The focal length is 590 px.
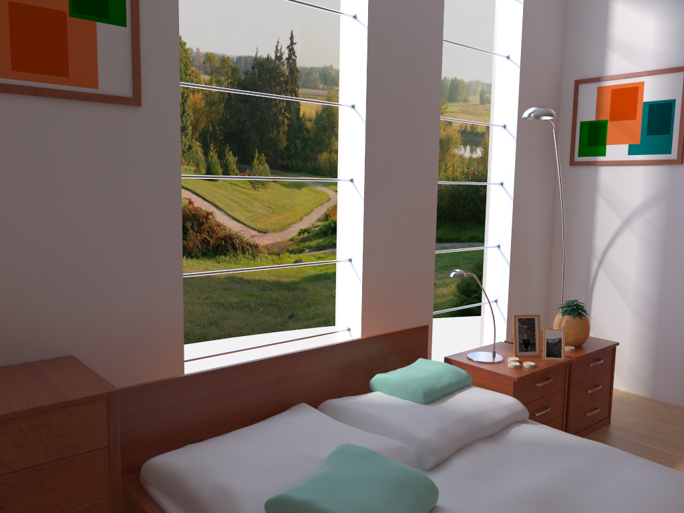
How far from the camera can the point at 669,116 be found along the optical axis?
3.23 metres

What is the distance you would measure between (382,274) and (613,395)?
168 centimetres

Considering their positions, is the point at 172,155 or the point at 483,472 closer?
the point at 483,472

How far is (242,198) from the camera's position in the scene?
4628 mm

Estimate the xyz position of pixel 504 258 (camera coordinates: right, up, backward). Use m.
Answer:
(0.98, -0.01, -3.55)

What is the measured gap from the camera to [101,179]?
6.36 ft

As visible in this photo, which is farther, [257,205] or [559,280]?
[257,205]

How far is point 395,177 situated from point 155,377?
4.64 feet

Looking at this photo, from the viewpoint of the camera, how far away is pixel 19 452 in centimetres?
148

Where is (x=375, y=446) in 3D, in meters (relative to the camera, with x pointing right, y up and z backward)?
(0.10, -0.59, -1.85)

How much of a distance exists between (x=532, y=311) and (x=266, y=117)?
8.14ft

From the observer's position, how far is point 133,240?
2031 mm

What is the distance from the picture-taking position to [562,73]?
369 cm

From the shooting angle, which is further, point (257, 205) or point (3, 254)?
point (257, 205)

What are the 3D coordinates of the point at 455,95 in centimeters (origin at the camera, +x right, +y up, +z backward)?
(102, 145, -532)

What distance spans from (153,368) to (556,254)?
2.68m

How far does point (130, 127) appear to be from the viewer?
199 centimetres

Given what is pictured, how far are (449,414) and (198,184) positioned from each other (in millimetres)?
2955

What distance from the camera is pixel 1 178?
1.75 metres

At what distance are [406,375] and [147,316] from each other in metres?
0.98

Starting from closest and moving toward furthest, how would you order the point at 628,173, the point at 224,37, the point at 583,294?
the point at 628,173
the point at 583,294
the point at 224,37

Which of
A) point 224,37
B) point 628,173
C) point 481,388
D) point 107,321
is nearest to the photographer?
point 107,321

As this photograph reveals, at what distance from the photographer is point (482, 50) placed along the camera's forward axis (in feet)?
10.8
